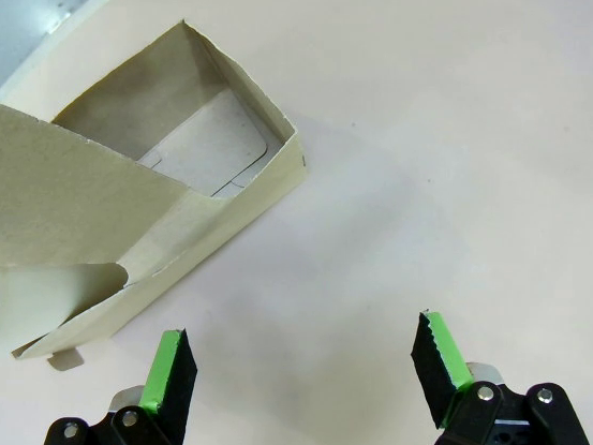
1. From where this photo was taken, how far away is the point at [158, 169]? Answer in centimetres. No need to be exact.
Close to 25 cm.
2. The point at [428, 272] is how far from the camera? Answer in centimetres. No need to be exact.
The depth is 23 cm.
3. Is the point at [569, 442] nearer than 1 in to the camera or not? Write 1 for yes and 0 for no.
0
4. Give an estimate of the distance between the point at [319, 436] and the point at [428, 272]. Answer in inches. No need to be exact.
It's about 5 in.
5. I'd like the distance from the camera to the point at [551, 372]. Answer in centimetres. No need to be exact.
21 cm from the camera.
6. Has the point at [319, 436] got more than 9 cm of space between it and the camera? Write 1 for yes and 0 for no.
1
